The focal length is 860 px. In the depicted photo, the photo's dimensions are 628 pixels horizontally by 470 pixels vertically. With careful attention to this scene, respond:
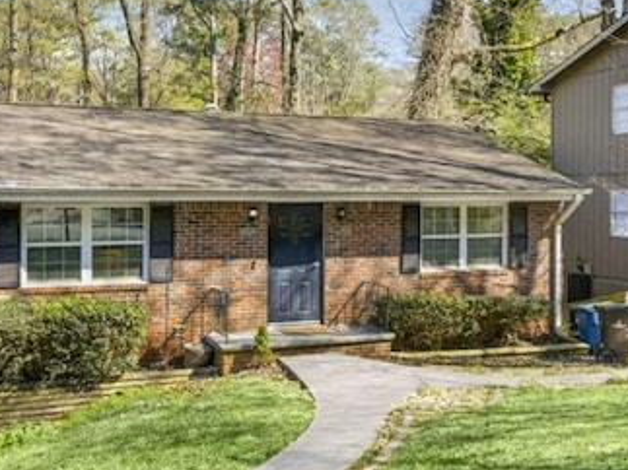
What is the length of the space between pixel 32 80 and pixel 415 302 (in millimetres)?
25632

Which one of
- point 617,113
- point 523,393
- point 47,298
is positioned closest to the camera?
point 523,393

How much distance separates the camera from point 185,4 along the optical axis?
33541 millimetres

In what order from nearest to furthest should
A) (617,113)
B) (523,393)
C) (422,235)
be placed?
(523,393) → (422,235) → (617,113)

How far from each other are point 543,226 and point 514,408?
6.71 meters

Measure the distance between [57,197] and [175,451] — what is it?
511 centimetres

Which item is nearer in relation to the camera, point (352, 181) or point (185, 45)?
point (352, 181)

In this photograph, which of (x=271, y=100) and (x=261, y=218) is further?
(x=271, y=100)

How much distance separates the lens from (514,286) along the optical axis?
15.2m

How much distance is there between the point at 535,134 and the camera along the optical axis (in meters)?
25.7

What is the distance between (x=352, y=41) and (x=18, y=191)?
96.3 ft

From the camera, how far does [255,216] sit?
13.7 m

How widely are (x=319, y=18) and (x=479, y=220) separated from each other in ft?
83.7

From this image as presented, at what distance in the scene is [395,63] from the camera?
39341 mm

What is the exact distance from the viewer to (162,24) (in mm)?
34337

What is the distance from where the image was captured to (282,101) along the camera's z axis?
29.6 metres

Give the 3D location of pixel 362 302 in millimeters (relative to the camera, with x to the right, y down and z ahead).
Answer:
(823, 1119, 14465)

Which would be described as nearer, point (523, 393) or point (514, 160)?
point (523, 393)

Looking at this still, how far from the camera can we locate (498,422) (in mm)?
8706

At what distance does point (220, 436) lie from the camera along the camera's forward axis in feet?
29.5

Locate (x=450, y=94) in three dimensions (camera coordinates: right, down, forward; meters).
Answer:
(4.00, -4.14, 24.98)

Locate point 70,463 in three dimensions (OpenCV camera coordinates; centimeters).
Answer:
(-240, 226, 878)

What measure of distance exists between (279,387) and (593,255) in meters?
12.6
